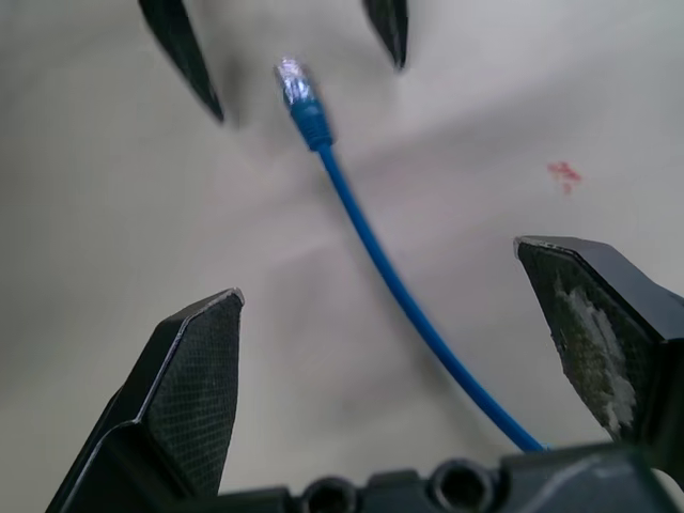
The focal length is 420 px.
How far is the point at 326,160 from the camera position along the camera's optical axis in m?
0.159

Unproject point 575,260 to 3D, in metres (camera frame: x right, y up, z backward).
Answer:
(0.043, -0.001, -0.076)

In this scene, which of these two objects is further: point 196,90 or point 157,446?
point 196,90

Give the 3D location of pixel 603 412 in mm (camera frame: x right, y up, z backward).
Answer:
(46, -27, -72)

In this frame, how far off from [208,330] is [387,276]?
7.3cm

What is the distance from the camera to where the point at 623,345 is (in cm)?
6.5

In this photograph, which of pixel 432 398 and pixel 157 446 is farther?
pixel 432 398

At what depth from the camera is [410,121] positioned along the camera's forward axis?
162 millimetres

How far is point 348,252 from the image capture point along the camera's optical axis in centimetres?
15.2

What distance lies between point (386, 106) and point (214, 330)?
11.7 centimetres

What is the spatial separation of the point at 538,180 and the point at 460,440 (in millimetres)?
92

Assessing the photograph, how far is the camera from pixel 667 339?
0.057 metres

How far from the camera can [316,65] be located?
17.5 cm

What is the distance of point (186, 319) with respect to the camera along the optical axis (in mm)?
78

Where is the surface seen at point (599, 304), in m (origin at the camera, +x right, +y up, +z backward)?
(0.044, -0.008, -0.070)

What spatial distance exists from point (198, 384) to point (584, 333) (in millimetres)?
71

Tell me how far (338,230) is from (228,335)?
0.232 feet

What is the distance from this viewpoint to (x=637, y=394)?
6.4 centimetres

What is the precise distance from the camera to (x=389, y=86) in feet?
0.550

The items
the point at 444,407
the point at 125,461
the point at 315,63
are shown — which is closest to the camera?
the point at 125,461

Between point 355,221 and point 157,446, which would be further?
point 355,221

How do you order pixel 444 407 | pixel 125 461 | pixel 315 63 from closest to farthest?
pixel 125 461, pixel 444 407, pixel 315 63
